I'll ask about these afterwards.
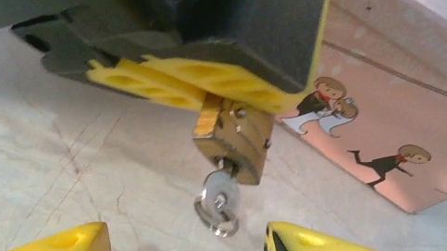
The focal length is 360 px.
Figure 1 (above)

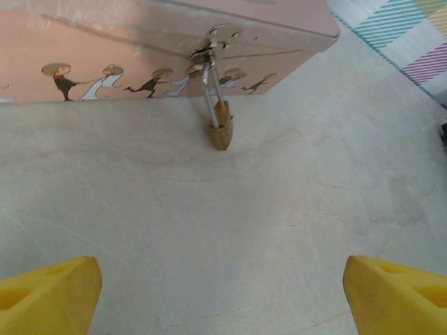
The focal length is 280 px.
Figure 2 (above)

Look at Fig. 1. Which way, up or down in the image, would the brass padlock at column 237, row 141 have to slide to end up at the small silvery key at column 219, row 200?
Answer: Down
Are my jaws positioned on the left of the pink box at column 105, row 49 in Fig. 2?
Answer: No
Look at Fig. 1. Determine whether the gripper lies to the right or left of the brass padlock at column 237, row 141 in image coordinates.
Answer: Left
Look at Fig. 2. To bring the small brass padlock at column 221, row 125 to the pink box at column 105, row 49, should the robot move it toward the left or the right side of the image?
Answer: Left
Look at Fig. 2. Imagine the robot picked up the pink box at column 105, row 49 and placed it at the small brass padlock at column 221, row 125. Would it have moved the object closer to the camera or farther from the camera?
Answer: Farther
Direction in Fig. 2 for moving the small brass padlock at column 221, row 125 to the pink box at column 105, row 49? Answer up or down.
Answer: Up
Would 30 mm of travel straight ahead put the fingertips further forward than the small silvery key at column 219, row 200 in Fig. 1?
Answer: Yes
